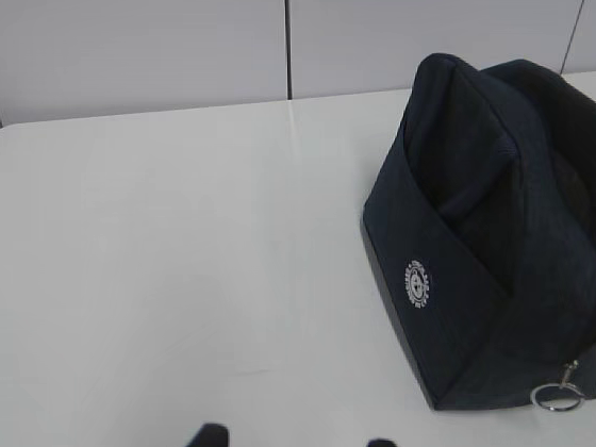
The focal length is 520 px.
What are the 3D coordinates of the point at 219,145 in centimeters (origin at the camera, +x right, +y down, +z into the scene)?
(-8.7, -8.7, 57.8)

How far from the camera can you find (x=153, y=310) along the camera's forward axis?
1.393 feet

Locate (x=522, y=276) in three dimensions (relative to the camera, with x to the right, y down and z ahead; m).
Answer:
(0.121, 0.028, 0.289)

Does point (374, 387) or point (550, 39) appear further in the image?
point (550, 39)

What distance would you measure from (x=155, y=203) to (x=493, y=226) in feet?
1.067

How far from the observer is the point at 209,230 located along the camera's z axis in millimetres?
486

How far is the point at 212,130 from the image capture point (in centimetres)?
60.0

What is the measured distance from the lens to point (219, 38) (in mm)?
628

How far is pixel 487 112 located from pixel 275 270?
0.707ft

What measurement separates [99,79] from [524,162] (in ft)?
1.734

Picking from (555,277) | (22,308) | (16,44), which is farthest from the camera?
(16,44)

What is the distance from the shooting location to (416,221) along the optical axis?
0.387 meters

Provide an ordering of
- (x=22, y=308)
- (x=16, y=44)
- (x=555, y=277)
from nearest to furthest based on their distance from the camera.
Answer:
(x=555, y=277) < (x=22, y=308) < (x=16, y=44)

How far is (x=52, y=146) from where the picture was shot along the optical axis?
588 mm

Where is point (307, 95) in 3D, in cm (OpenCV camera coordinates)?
(1.3, -17.9, 72.5)

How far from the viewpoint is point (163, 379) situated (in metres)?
0.382

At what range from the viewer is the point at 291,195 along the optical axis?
0.519m

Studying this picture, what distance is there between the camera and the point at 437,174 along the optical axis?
1.255 ft

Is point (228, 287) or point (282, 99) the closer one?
point (228, 287)

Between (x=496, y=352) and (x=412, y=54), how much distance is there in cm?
49.4

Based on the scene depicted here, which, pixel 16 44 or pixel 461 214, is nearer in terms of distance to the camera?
pixel 461 214

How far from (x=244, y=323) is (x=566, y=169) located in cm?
25.1

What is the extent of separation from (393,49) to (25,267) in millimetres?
512
